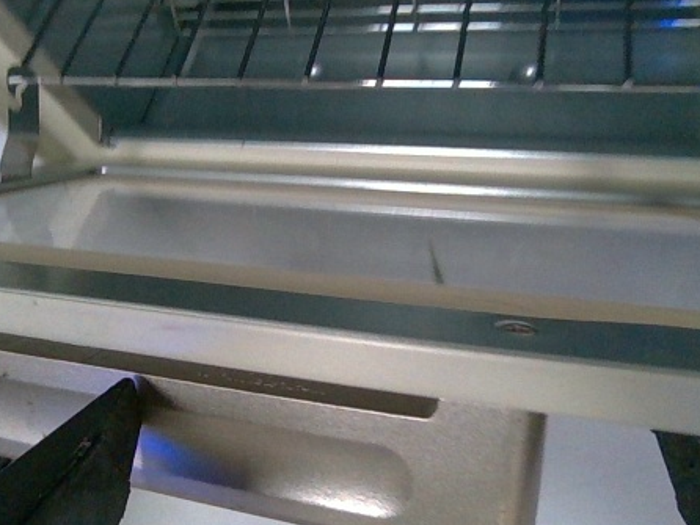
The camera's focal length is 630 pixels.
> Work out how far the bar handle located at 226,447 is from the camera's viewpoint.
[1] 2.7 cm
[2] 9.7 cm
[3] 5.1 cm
[2]
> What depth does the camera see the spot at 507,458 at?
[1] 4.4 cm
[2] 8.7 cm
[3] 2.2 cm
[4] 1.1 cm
[2]
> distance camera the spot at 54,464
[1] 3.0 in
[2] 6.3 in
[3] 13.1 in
[1]
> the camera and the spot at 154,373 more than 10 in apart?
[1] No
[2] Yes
[1]
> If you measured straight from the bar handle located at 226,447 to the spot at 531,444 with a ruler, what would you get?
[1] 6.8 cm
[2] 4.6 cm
[2]
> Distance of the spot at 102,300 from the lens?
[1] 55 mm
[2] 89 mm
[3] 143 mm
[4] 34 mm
[2]
